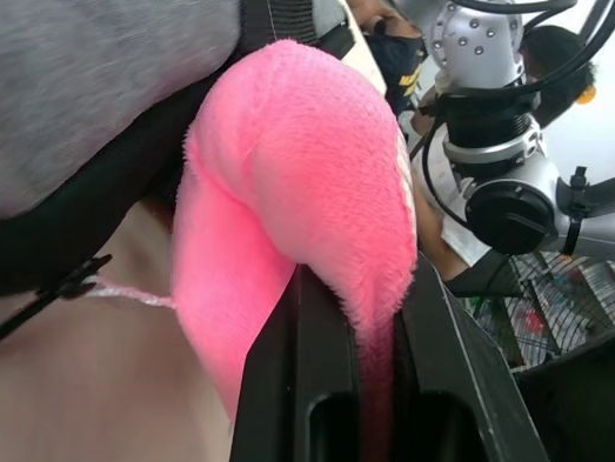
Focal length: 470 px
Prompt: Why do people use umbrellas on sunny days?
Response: They use them for shade and to protect their skin from the sun.

Prompt: I want to know how far the pink fur near (298, 180) is from the camera.
Response: It's about 0.070 meters away.

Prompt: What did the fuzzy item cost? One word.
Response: Unknown

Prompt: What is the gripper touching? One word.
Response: Plush

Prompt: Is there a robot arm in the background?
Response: Yes, a robot arm is visible at the upper right.

